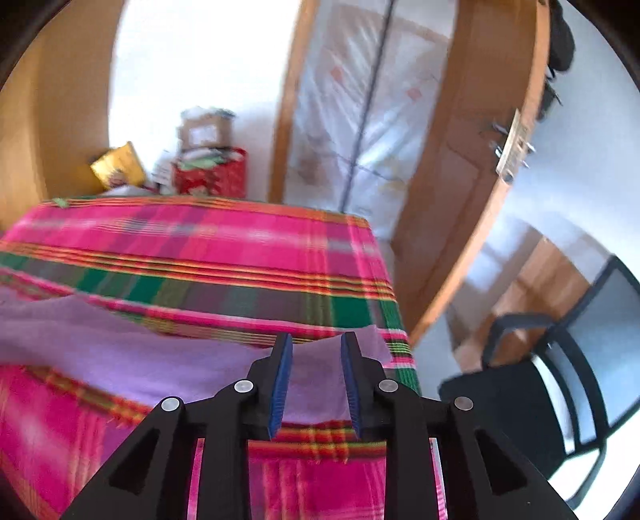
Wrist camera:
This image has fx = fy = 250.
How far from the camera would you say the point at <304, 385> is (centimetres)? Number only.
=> 14.8
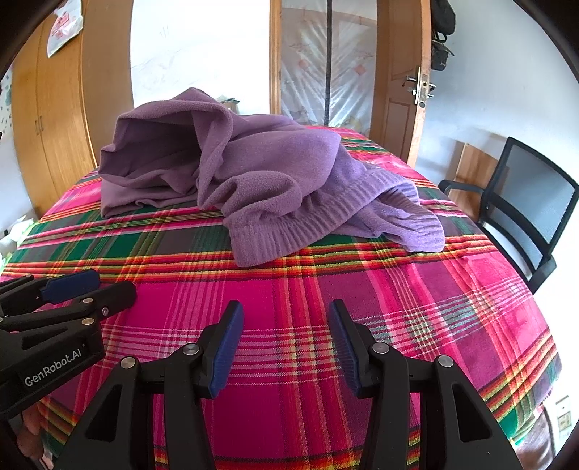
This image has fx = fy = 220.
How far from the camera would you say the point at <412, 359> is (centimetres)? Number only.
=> 7.0
